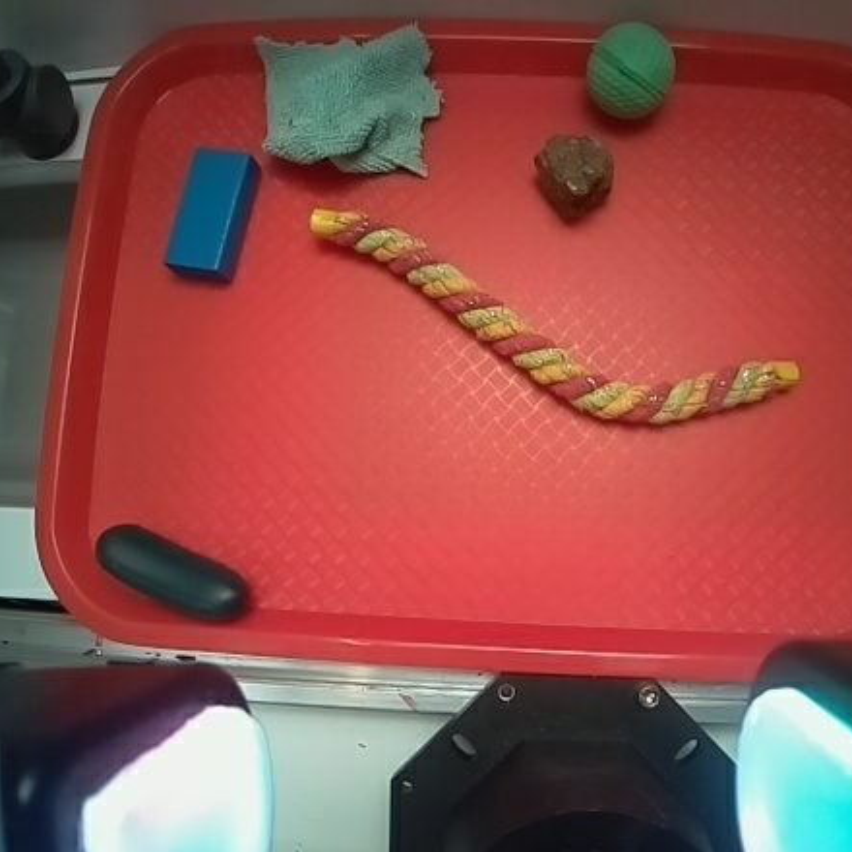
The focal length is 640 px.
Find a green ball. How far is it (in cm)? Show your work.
Position in the image: (632, 70)
Endpoints: (587, 70), (674, 70)
Span in pixels = 674 − 587 = 87 px
Actual span ≈ 4.4 cm
Depth = focal length × actual span / span in pixels = 640 × 4.4 / 87 = 32.4 cm
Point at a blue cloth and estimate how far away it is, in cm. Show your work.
Position in the image: (351, 97)
Endpoints: (267, 112), (443, 99)
Span in pixels = √((443 − 267)² + (112 − 99)²) = 176 px
Actual span ≈ 9.4 cm
Depth = focal length × actual span / span in pixels = 640 × 9.4 / 176 = 34.2 cm
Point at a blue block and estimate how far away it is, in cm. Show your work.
Position in the image: (212, 212)
Endpoints: (180, 205), (247, 223)
Span in pixels = √((247 − 180)² + (223 − 205)²) = 69 px
Actual span ≈ 3.7 cm
Depth = focal length × actual span / span in pixels = 640 × 3.7 / 69 = 34.3 cm
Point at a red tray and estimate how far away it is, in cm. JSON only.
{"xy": [471, 630], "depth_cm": 31.1}
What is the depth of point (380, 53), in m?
0.32
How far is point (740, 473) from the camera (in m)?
0.32
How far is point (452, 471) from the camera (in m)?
0.32
